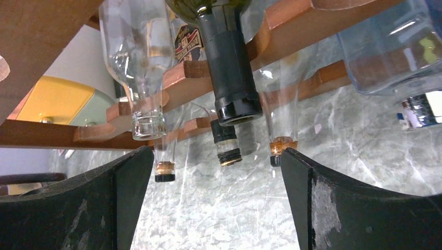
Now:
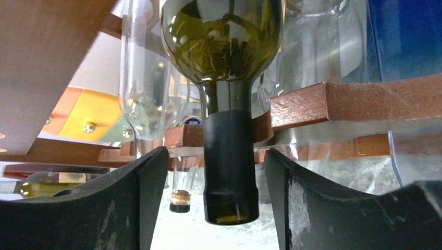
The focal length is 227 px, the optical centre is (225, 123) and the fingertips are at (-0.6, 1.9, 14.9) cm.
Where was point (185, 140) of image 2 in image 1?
[186, 73]
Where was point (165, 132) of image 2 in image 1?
[163, 75]
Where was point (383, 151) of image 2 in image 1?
[340, 73]
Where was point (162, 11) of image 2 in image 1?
out of view
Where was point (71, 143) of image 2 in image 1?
[42, 124]
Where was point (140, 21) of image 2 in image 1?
out of view
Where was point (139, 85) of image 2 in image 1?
[130, 38]
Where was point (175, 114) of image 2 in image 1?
[167, 65]
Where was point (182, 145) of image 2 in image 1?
[184, 78]
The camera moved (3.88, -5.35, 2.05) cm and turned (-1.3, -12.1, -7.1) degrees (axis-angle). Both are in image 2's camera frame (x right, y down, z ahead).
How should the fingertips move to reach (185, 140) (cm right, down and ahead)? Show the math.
In image 1: (186, 73)
Lens distortion: small
Without the rotation = (186, 73) rotated by (1.3, 12.1, 7.1) degrees = (241, 67)
Parallax in y = 67 - 140 = -73 px
Pixels from centre = 67 - 123 = -56 px
Depth = (focal length · move down - pixels from centre · move ahead) / parallax = (227 · (-5.35) - (-56) · 2.05) / (-73) = (-1214.45 - (-114.8)) / (-73) = -1099.65 / (-73) = 15.1 cm
Right of the camera = (x - centre x) · depth / focal length = (185 - 225) · 15.1 / 227 = -2.7 cm
Down from the camera = (y - centre y) · depth / focal length = (140 - 123) · 15.1 / 227 = 1.1 cm
Offset = (right, down, depth) - fingertips = (-2.7, 1.1, 15.1) - (-0.6, 1.9, 14.9) = (-2.1, -0.8, 0.2) cm
Would the fingertips close on that exact spot? maybe
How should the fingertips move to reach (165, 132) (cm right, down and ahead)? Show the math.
In image 1: (163, 75)
Lens distortion: small
Without the rotation = (163, 75) rotated by (1.3, 12.1, 7.1) degrees = (219, 67)
Parallax in y = 67 - 132 = -65 px
Pixels from centre = 67 - 123 = -56 px
Depth = (focal length · move down - pixels from centre · move ahead) / parallax = (227 · (-5.35) - (-56) · 2.05) / (-65) = (-1214.45 - (-114.8)) / (-65) = -1099.65 / (-65) = 16.9 cm
Right of the camera = (x - centre x) · depth / focal length = (165 - 225) · 16.9 / 227 = -4.5 cm
Down from the camera = (y - centre y) · depth / focal length = (132 - 123) · 16.9 / 227 = 0.7 cm
Offset = (right, down, depth) - fingertips = (-4.5, 0.7, 16.9) - (-0.6, 1.9, 14.9) = (-3.9, -1.2, 2.0) cm
Would the fingertips close on that exact spot? no
